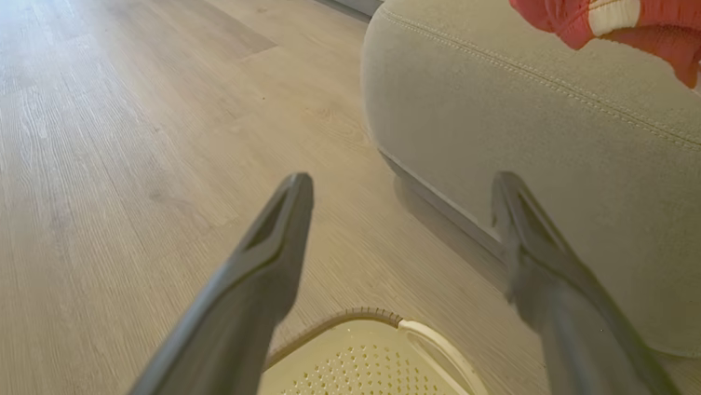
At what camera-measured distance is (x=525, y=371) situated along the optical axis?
1.836 ft

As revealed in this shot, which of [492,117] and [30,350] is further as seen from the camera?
[30,350]

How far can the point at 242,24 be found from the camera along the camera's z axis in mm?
1525

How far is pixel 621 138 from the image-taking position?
1.173 feet

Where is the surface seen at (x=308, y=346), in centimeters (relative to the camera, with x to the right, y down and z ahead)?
(-3.8, 13.9, 46.8)

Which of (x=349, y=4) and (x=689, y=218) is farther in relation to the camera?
(x=349, y=4)

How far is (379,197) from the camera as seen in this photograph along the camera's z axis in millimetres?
821

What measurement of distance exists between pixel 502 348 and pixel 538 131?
301 millimetres

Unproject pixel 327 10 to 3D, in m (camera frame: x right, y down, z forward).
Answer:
(-0.085, -0.642, 1.537)

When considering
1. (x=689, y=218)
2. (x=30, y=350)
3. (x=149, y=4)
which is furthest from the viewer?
(x=149, y=4)

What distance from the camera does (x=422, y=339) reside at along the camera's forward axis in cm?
44.1

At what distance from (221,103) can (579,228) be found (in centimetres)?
93.1

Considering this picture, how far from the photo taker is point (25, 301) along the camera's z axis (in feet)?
2.55

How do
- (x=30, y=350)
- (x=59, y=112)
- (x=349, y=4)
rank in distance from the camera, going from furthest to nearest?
(x=349, y=4), (x=59, y=112), (x=30, y=350)

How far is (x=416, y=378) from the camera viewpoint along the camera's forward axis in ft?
1.59

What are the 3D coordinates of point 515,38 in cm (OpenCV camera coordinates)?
(17.1, -16.5, 44.6)

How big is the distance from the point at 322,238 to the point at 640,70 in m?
0.53

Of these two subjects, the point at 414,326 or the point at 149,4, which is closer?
the point at 414,326

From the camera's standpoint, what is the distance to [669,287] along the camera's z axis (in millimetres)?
378

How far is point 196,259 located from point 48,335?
0.695 ft

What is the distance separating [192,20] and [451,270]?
1.36m

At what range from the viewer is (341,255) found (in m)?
0.74

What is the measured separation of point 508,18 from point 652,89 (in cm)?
17.8
